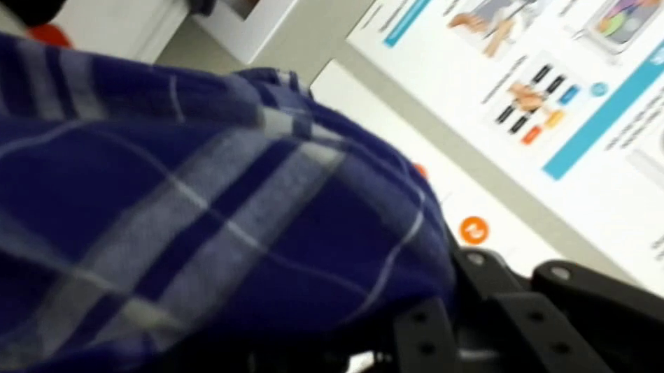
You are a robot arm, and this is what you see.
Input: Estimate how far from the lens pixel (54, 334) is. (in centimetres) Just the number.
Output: 8.4
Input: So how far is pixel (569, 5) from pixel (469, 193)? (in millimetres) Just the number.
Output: 232
